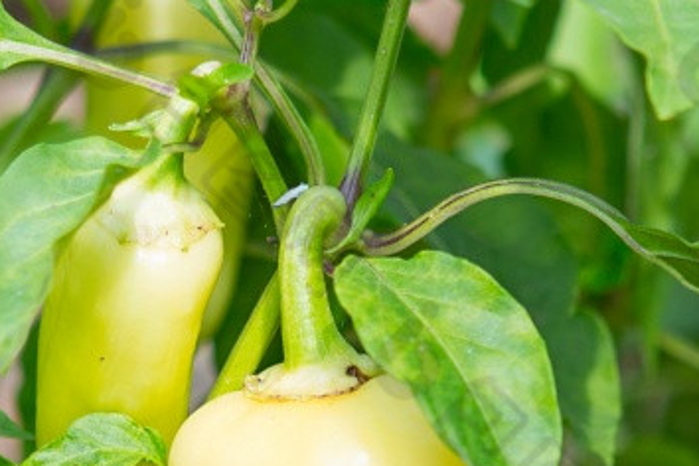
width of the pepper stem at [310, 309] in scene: 1 centimetre
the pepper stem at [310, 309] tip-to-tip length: 4 centimetres
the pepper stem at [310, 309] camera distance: 56 centimetres
